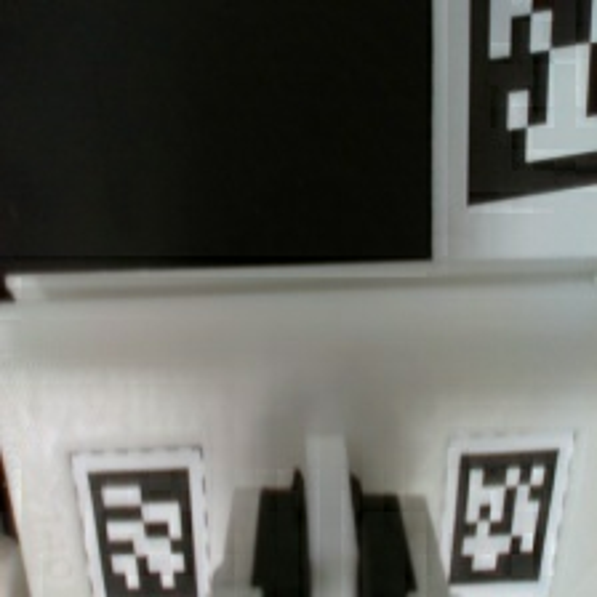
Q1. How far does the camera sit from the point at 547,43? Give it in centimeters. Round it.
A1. 13cm.

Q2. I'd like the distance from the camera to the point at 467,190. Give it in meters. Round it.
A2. 0.13m.

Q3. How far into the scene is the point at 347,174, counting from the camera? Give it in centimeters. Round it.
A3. 13cm.

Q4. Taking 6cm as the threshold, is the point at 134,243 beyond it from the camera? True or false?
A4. True.

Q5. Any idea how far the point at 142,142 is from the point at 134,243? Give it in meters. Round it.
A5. 0.02m.

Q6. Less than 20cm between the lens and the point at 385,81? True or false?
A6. True.

